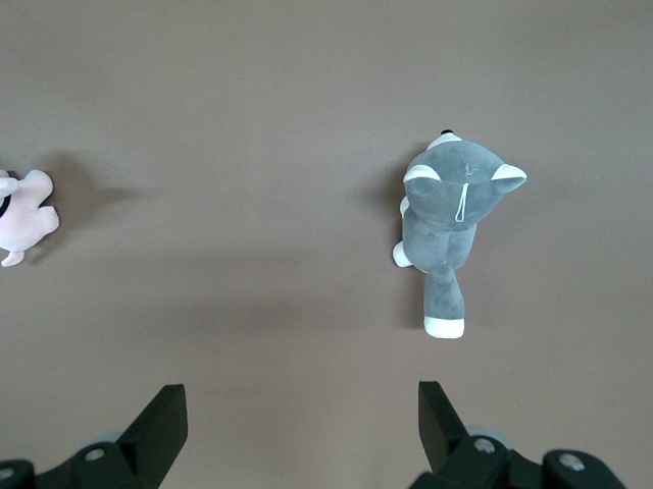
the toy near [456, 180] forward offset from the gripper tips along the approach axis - 296 millimetres
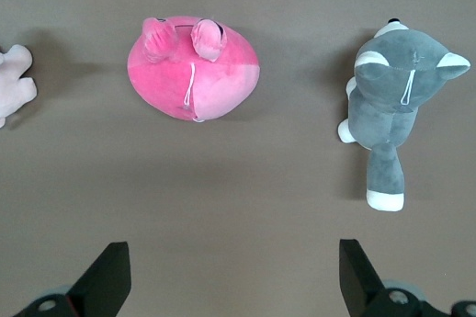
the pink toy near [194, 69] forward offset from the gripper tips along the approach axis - 301 millimetres
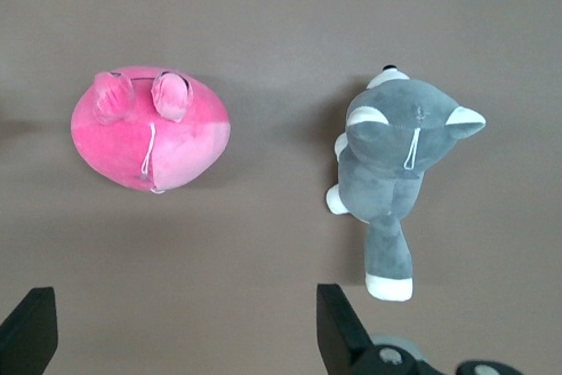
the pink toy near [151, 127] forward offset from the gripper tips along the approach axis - 309 millimetres
